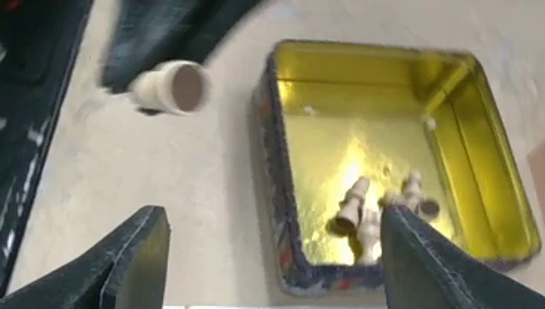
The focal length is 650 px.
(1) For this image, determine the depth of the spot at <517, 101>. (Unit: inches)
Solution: About 22.2 inches from the camera.
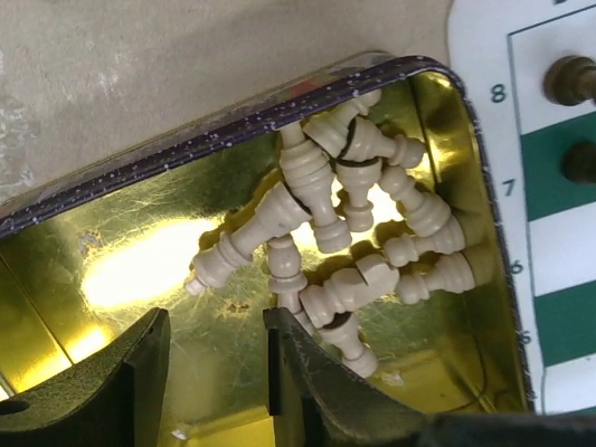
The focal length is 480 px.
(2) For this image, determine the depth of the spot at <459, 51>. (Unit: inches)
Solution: About 6.9 inches from the camera.
